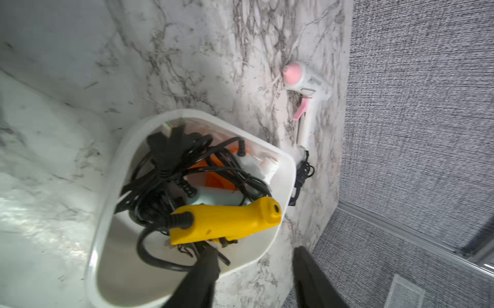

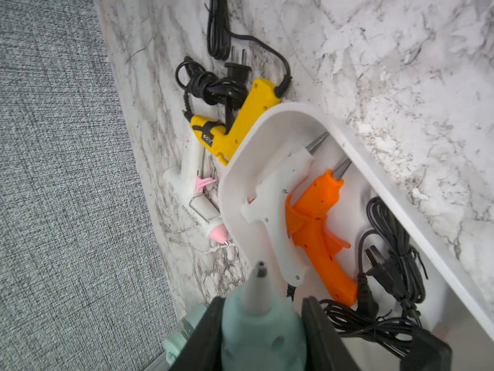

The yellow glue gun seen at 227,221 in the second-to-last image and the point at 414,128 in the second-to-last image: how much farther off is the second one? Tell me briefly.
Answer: Something like 38.2 cm.
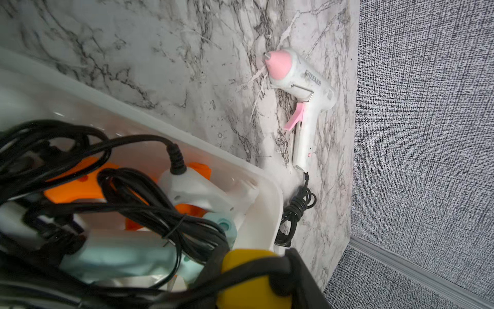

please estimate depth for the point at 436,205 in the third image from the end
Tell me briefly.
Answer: Approximately 61.4 cm.
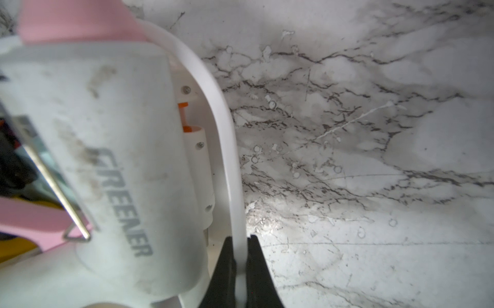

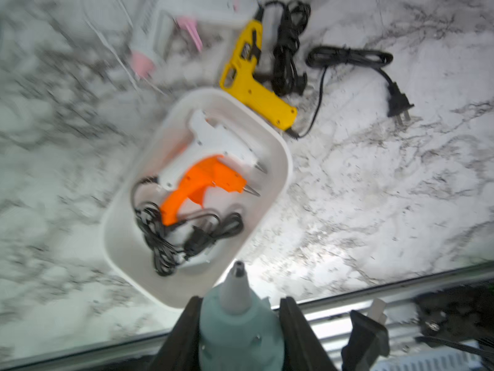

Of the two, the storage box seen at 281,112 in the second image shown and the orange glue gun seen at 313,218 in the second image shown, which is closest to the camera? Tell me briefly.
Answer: The storage box is closer to the camera.
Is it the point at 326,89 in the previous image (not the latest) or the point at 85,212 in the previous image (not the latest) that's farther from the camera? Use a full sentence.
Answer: My answer is the point at 326,89 in the previous image (not the latest).
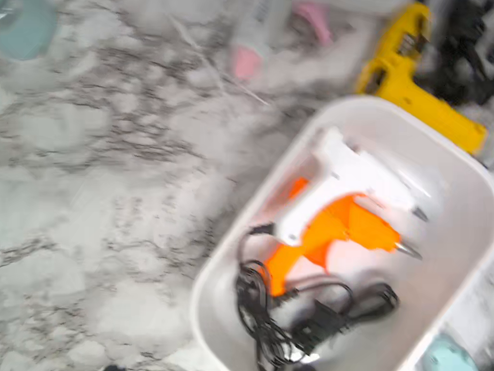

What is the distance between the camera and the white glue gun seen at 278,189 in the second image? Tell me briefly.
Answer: Looks like 21.9 cm.
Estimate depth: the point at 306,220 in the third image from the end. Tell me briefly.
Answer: That's 13.3 cm.
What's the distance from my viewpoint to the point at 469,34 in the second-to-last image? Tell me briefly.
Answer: Depth: 29.6 cm.
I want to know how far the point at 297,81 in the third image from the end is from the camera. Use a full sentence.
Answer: The point at 297,81 in the third image from the end sits about 11.6 cm away.
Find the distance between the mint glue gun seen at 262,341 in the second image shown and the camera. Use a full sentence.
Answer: The mint glue gun seen at 262,341 in the second image shown sits about 6.8 cm away.
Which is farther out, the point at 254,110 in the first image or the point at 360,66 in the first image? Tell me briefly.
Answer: The point at 360,66 in the first image is further.
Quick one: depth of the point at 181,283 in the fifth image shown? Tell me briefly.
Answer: 30.5 cm or so.
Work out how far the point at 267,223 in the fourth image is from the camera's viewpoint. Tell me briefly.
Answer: 13.8 cm, roughly.
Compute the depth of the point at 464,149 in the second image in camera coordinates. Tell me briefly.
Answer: It's 13.4 cm away.
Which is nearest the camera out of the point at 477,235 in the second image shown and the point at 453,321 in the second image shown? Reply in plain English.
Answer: Going with the point at 477,235 in the second image shown.
